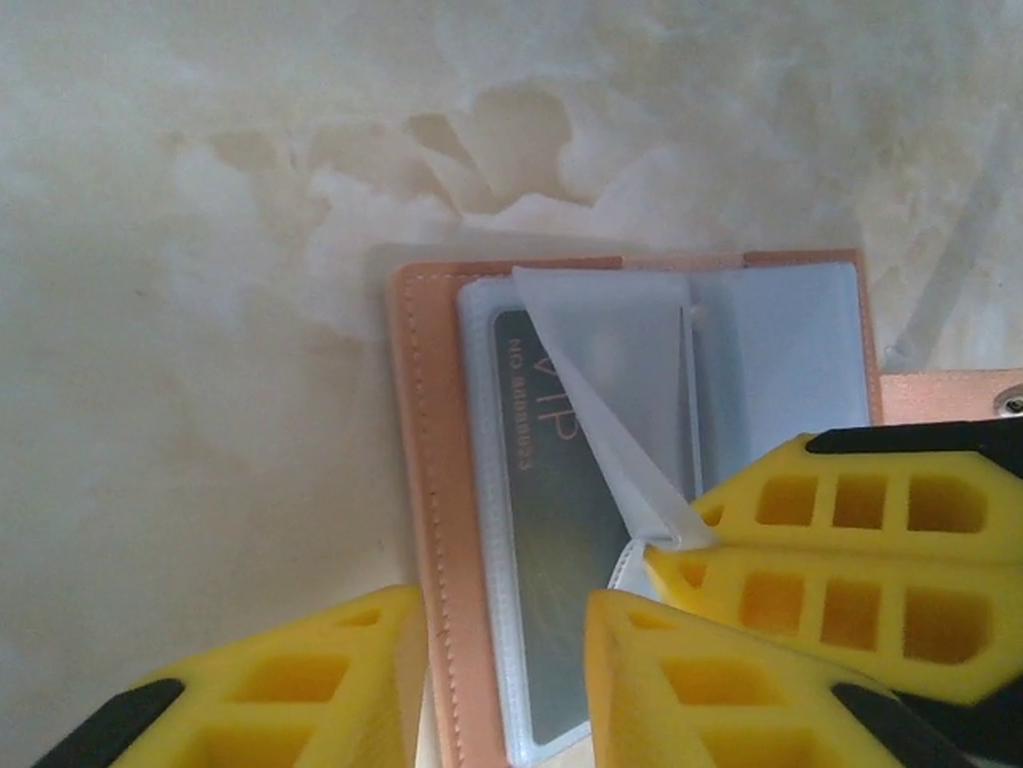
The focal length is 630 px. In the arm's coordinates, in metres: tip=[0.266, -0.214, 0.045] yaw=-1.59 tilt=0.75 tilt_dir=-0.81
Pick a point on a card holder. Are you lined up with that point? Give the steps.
Card holder: pixel (424, 416)
Where the gripper would land, going straight down: (414, 573)
Error right in the picture ~ 0.001 m
Error up in the picture ~ 0.030 m
Picture right, in the arm's axes = (cos(yaw), sin(yaw)) = (cos(-1.59), sin(-1.59)) = (-0.019, -1.000)
Picture up, in the arm's axes = (-sin(yaw), cos(yaw)) = (1.000, -0.019)
Move = error right * picture right + error up * picture up = 0.001 * (-0.019, -1.000) + 0.030 * (1.000, -0.019) = (0.030, -0.002) m
Target = tip + move = (0.266, -0.214) + (0.030, -0.002) = (0.296, -0.216) m
Length of the move = sqrt(0.030**2 + (-0.002)**2) = 0.030 m
Lined up (within 0.02 m)? 0.030 >= 0.02, so no
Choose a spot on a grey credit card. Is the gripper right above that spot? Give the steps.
Grey credit card: pixel (552, 495)
Where the gripper would land, going straight down: (414, 573)
Error right in the picture ~ 0.025 m
Error up in the picture ~ 0.014 m
Picture right, in the arm's axes = (cos(yaw), sin(yaw)) = (cos(-1.59), sin(-1.59)) = (-0.019, -1.000)
Picture up, in the arm's axes = (-sin(yaw), cos(yaw)) = (1.000, -0.019)
Move = error right * picture right + error up * picture up = 0.025 * (-0.019, -1.000) + 0.014 * (1.000, -0.019) = (0.014, -0.025) m
Target = tip + move = (0.266, -0.214) + (0.014, -0.025) = (0.280, -0.239) m
Length of the move = sqrt(0.014**2 + (-0.025)**2) = 0.029 m
Lined up (within 0.02 m)? 0.029 >= 0.02, so no
